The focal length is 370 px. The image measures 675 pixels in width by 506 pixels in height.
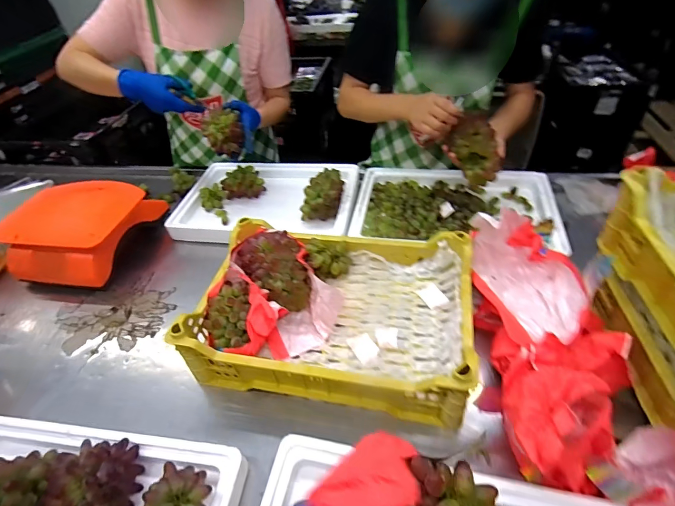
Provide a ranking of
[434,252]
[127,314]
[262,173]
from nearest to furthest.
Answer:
[434,252], [127,314], [262,173]

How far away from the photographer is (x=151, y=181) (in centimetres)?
120.0

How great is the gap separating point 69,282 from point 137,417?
0.36 m

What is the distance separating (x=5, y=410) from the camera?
2.179 feet

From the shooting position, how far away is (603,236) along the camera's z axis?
24.23 inches

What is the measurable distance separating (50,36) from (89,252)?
1.12 m

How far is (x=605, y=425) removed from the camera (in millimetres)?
429

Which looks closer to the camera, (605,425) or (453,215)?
(605,425)

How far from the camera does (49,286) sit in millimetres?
845

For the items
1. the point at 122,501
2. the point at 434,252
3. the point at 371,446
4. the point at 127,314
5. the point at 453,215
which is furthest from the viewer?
the point at 453,215

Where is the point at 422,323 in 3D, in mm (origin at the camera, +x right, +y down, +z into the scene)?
(143, 119, 626)

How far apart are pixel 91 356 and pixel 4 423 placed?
0.491ft

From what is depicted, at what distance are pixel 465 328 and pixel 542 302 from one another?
142 mm

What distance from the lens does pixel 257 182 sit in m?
1.00

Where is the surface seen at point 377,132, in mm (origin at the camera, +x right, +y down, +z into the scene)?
(114, -339, 1041)

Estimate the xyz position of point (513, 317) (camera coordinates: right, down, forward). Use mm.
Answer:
(276, 101, 580)

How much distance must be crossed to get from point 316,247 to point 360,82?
0.45 metres

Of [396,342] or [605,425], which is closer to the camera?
[605,425]

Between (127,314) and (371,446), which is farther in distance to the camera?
(127,314)

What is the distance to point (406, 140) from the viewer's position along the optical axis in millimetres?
963

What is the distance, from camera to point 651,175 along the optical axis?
520 mm

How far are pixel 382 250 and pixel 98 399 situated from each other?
0.56 metres

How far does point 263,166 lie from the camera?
3.310 ft
